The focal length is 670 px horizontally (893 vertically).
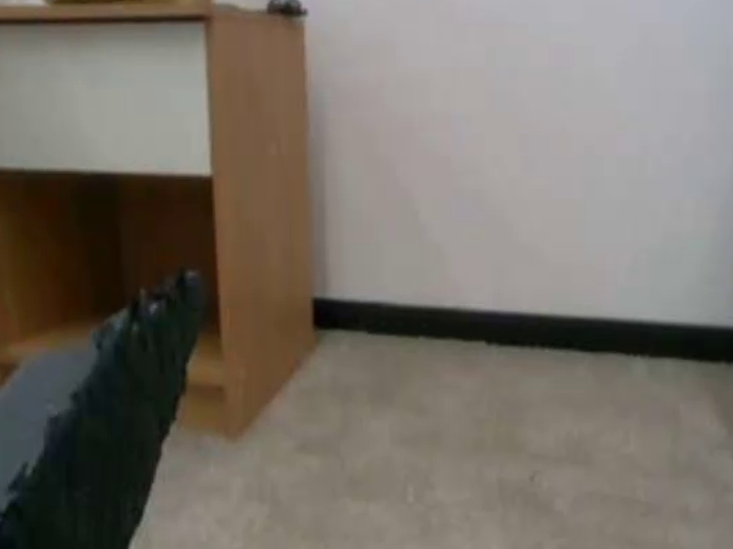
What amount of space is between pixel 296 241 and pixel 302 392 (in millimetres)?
197

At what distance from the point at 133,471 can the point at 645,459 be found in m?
0.88

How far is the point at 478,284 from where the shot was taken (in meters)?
1.21

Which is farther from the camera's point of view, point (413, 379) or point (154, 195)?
point (154, 195)

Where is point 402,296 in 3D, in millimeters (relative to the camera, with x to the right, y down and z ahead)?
(69, 31, 1257)

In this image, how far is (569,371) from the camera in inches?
43.52

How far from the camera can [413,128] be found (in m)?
1.21

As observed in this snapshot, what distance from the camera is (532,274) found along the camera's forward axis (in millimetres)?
1184

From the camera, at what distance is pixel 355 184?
125.3cm

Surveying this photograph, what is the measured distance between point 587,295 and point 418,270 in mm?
308

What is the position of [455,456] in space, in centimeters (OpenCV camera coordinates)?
(12.1, 18.5, 89.0)

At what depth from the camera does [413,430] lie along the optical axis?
0.95 m

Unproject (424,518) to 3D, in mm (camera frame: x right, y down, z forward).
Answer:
(68, 215, 773)

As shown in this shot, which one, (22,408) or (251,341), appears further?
(251,341)

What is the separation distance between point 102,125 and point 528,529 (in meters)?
0.68

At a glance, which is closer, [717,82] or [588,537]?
[588,537]

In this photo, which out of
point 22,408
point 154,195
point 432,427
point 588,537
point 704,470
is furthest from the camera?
point 154,195

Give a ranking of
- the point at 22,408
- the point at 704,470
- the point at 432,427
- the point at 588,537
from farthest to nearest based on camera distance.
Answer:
the point at 432,427 > the point at 704,470 > the point at 588,537 > the point at 22,408

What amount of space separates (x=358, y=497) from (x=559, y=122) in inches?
24.37

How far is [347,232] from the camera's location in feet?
4.16

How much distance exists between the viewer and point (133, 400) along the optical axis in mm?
99

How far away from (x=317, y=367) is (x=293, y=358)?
0.04 meters

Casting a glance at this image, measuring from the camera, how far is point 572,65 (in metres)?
1.12
